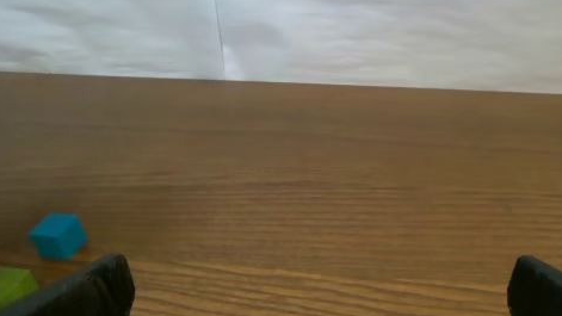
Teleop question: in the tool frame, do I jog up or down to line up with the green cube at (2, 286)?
down
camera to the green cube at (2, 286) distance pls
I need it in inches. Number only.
11
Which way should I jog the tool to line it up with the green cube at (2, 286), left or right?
left
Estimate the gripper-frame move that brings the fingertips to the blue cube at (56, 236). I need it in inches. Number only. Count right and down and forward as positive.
(-9, 5, 7)
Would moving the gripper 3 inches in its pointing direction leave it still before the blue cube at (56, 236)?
yep
